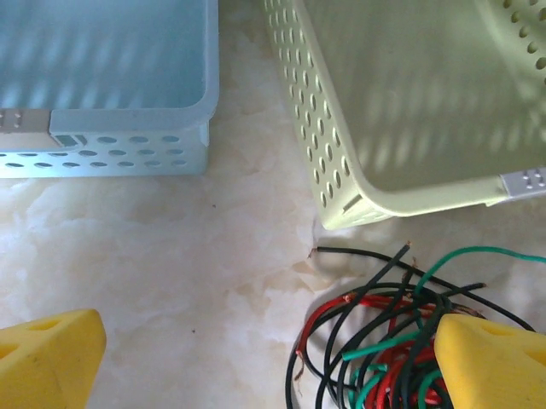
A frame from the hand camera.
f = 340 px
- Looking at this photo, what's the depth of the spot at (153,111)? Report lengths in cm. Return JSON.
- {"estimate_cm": 13.4}
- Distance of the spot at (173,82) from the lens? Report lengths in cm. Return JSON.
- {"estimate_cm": 23.1}
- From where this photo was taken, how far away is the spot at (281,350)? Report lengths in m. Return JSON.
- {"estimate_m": 0.189}
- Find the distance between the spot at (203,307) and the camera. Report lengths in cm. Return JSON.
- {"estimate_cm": 19.2}
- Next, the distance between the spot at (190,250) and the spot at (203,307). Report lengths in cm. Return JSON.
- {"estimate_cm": 3.4}
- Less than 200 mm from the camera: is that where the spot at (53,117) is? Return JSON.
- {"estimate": true}
